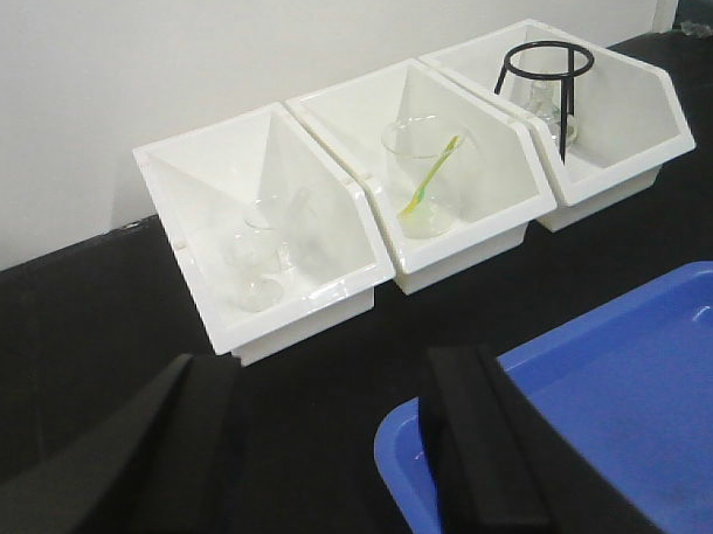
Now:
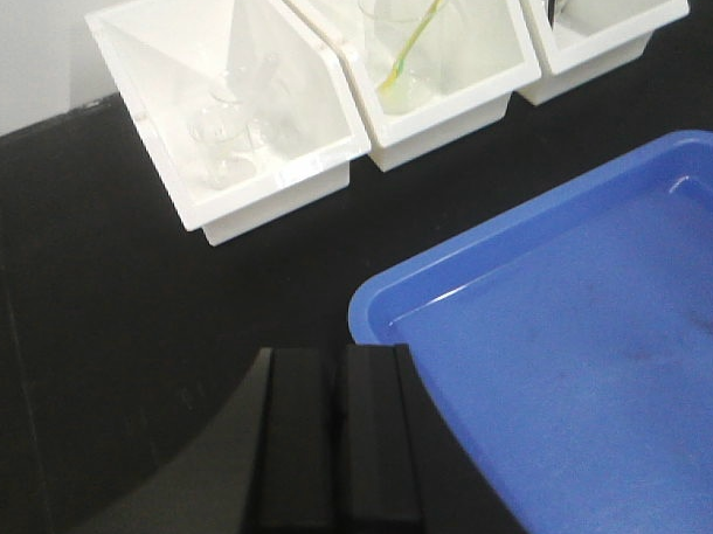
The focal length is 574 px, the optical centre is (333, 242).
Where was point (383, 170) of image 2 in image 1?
[407, 293]
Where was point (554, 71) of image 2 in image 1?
[569, 202]
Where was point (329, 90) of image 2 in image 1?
[355, 220]
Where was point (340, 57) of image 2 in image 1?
[366, 191]
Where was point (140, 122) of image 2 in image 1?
[179, 250]
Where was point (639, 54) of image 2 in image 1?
[652, 184]
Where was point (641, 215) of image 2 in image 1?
[666, 344]
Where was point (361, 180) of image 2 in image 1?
[385, 301]
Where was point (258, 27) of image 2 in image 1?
[290, 160]
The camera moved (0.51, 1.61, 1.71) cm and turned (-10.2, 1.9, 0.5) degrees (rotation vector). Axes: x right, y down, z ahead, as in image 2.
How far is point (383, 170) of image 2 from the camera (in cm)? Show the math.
Same point in image 1: (407, 293)
Lens distortion: small
Without the rotation = (407, 293) rotated by (10.2, -1.9, -0.5) degrees = (388, 190)
Disparity in y = 190 - 170 = 20 px
Pixels from centre = 190 - 242 = -52 px
Depth = (focal length * move down - pixels from centre * move ahead) / disparity = (574 * 1.61 - (-52) * 1.71) / 20 = (924.14 - (-88.92)) / 20 = 1013.06 / 20 = 50.7 cm
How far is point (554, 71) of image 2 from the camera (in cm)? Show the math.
Same point in image 1: (569, 202)
Lens distortion: small
Without the rotation = (569, 202) rotated by (10.2, -1.9, -0.5) degrees = (553, 96)
Disparity in y = 96 - 71 = 25 px
Pixels from centre = 96 - 242 = -146 px
Depth = (focal length * move down - pixels from centre * move ahead) / disparity = (574 * 1.61 - (-146) * 1.71) / 25 = (924.14 - (-249.66)) / 25 = 1173.8 / 25 = 47.0 cm
